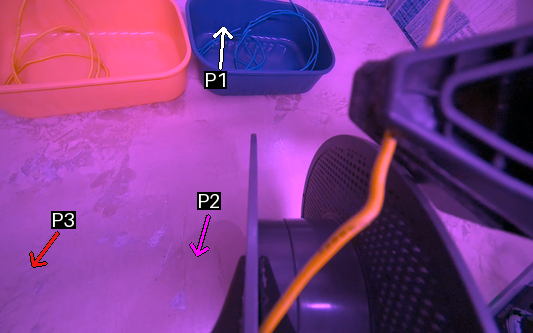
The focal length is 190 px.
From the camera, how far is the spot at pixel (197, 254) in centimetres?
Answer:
About 22.7 centimeters
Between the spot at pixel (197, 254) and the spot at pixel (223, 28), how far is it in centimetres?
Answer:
About 36.6 centimeters
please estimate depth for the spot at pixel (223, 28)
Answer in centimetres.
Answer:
About 35.6 centimeters
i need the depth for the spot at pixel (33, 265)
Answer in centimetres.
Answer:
About 18.8 centimeters
